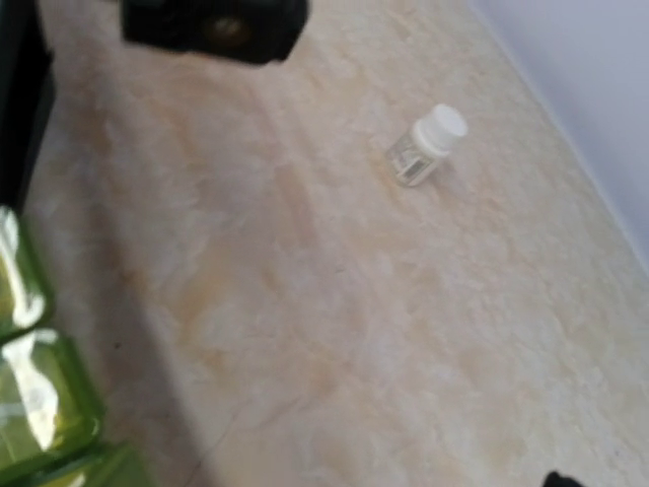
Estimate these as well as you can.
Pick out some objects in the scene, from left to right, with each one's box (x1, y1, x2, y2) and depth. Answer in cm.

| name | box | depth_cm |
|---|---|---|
| green plastic bottle | [0, 329, 104, 486] | 10.0 |
| green plastic bottle | [0, 207, 54, 343] | 10.4 |
| white pill bottle | [386, 105, 468, 187] | 34.3 |

